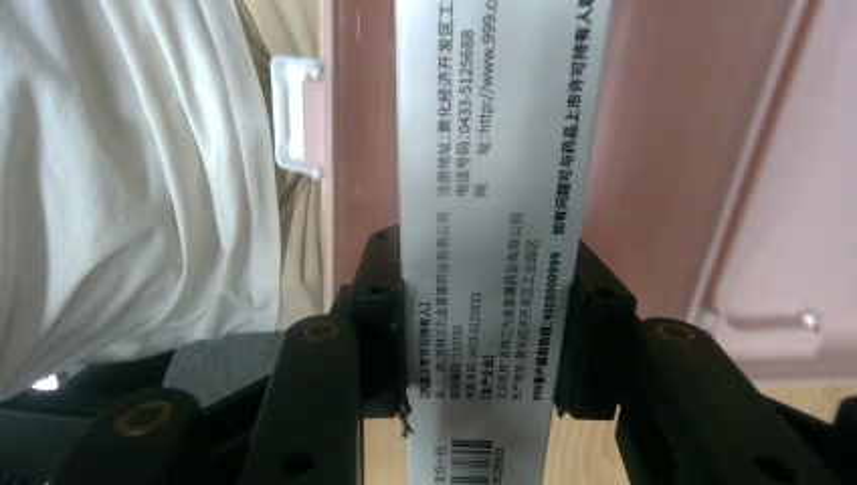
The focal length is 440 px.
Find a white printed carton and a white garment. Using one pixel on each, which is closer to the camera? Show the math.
White printed carton: at (496, 132), depth ~ 6.9 cm
White garment: at (130, 182), depth ~ 27.3 cm
Compare the depths: 6.9 < 27.3
Closer to the camera: white printed carton
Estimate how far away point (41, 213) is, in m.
0.250
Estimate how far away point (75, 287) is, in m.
0.281
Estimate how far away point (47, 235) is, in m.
0.256
